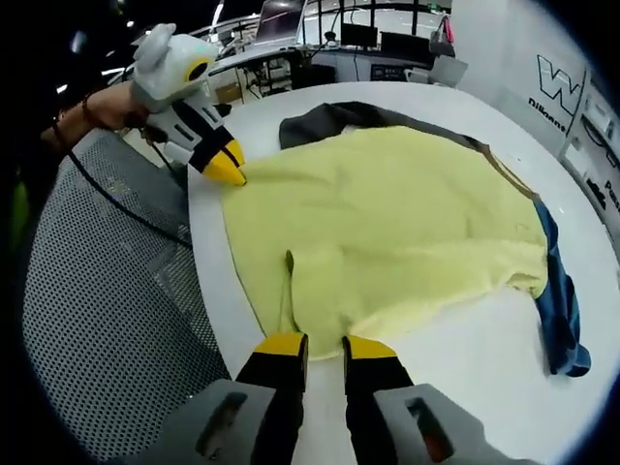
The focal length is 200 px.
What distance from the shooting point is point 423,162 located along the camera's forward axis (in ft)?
0.709

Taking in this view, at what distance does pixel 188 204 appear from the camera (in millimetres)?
212

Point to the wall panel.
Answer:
(562, 82)

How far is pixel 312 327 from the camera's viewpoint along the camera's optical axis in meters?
0.121

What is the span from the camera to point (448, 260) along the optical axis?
145 mm

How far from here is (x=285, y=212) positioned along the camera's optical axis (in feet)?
0.580

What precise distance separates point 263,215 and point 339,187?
0.076 metres

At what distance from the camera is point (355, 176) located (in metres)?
0.200

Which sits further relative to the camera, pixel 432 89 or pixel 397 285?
pixel 432 89

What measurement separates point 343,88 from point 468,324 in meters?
0.552

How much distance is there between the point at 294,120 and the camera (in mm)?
257

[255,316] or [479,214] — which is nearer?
[255,316]

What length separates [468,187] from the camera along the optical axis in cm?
19.4

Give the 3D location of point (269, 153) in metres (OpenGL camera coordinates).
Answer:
(-0.067, 0.114, -0.238)

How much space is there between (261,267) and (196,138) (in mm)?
139

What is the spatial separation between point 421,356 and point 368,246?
0.091m

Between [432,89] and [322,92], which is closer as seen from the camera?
[322,92]

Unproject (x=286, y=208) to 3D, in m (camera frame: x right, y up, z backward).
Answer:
(-0.032, 0.030, -0.179)
